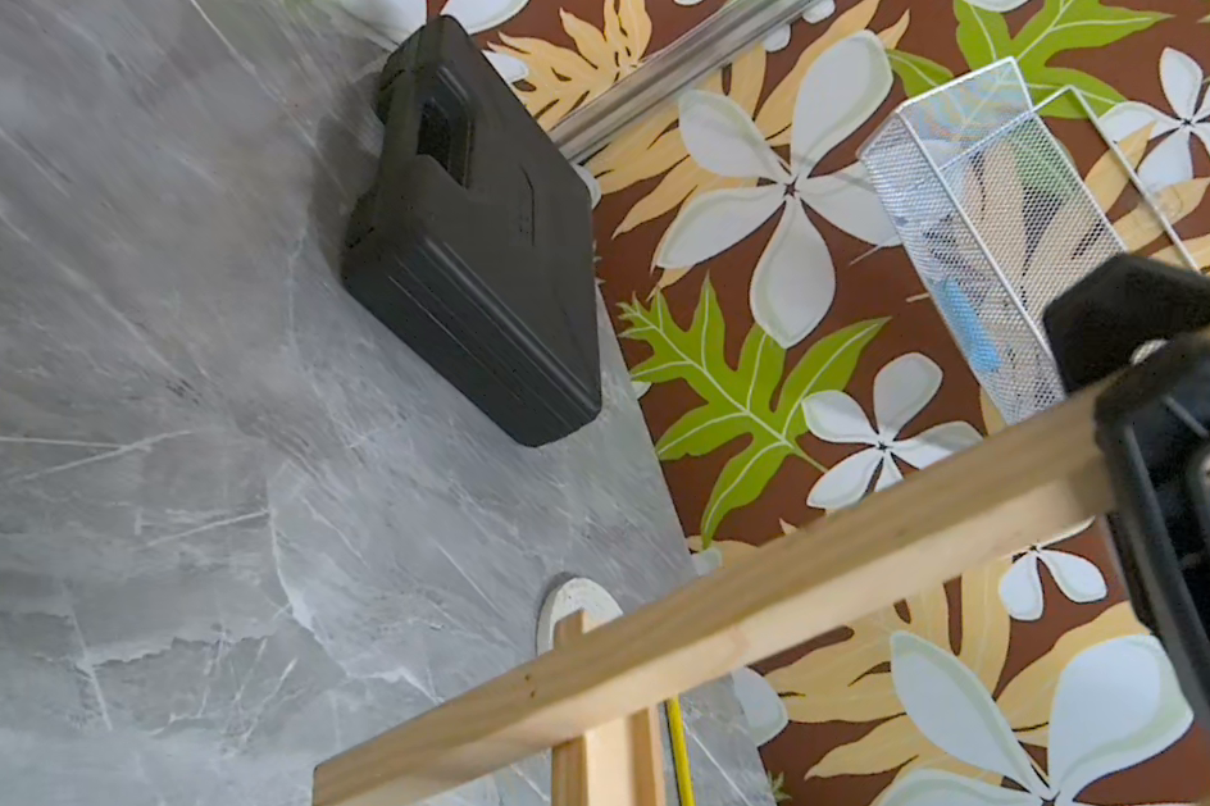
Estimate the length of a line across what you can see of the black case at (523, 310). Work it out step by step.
True size ≈ 20.9 cm
Edges: (384, 131), (599, 407)
Size in pixels = √((599 - 384)² + (407 - 131)²) = 350 px
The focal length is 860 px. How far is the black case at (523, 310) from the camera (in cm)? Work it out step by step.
Depth = focal length · true size / size in pixels = 860 · 20.9 / 350 = 51.4 cm
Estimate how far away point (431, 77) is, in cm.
56.7
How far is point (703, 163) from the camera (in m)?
0.846
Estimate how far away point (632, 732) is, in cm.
15.8
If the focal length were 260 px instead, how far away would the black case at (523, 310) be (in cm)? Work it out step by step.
Depth = focal length · true size / size in pixels = 260 · 20.9 / 350 = 15.5 cm
